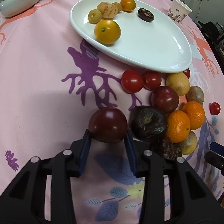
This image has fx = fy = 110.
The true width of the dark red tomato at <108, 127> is 1.5 inches.
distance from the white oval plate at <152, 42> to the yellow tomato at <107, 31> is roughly 4.4 inches
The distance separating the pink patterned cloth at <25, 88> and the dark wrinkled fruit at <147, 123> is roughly 6.5 inches.
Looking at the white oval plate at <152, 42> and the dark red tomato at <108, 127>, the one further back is the white oval plate.
